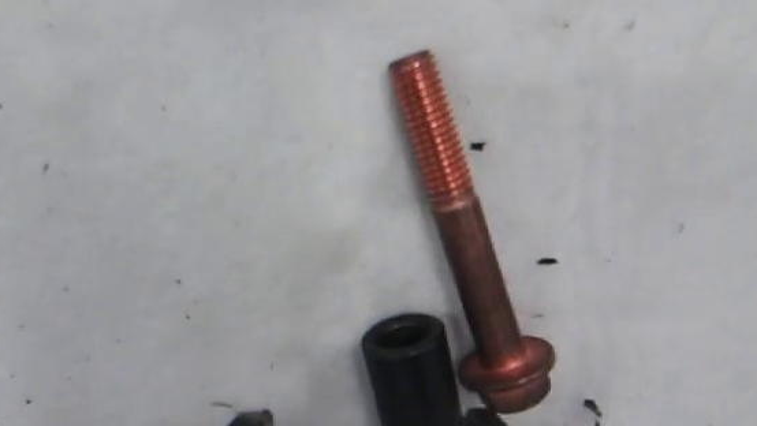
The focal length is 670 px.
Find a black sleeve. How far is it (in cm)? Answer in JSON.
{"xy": [413, 399], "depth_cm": 14.1}
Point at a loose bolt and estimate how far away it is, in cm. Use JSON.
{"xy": [463, 223], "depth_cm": 13.3}
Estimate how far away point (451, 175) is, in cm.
13.0
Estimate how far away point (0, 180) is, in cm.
13.1
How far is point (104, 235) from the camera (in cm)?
13.7
